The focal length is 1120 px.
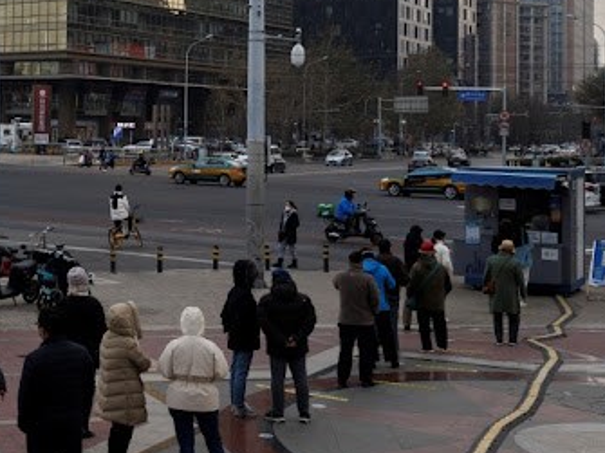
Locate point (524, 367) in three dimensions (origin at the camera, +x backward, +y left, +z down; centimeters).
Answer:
(-1644, -321, 204)

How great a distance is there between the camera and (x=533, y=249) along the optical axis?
2496 centimetres

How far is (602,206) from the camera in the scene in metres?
52.2

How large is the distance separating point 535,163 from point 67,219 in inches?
1545

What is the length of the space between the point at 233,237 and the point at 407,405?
2331 cm

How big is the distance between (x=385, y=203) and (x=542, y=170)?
1059 inches

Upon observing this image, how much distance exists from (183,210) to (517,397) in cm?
3292

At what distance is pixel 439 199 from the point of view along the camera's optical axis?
5576cm

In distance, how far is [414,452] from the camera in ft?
38.0

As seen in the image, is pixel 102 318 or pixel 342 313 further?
pixel 342 313

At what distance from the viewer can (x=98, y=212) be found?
44475 millimetres

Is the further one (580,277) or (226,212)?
(226,212)

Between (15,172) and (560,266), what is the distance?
50461 millimetres

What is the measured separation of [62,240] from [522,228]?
15.0 metres

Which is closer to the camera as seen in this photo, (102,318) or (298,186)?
(102,318)

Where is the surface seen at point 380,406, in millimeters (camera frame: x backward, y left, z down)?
(-13648, -936, 2190)

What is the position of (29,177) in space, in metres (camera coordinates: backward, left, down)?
(-64.31, 15.88, -2.84)

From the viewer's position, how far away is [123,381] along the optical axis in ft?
31.6

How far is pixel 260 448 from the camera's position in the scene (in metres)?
11.7

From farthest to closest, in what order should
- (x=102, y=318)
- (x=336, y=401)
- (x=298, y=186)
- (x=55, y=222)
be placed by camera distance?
(x=298, y=186)
(x=55, y=222)
(x=336, y=401)
(x=102, y=318)

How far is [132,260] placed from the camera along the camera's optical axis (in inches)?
1156

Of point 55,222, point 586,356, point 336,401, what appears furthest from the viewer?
point 55,222

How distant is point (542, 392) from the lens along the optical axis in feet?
47.9
